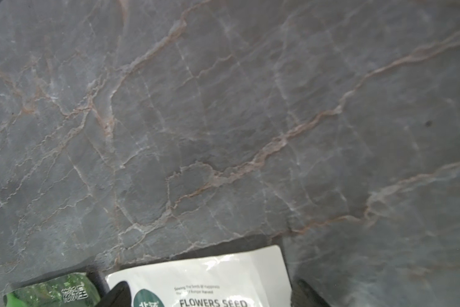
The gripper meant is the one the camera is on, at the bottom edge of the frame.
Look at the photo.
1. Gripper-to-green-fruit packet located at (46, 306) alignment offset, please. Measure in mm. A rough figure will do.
134 millimetres to the left and 77 millimetres down.
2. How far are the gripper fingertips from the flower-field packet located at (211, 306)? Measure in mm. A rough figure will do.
Approx. 27 millimetres.
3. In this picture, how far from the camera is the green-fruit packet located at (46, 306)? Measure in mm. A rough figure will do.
Approx. 166 millimetres.
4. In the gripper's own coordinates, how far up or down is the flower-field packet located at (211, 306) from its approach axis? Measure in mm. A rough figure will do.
25 millimetres down.
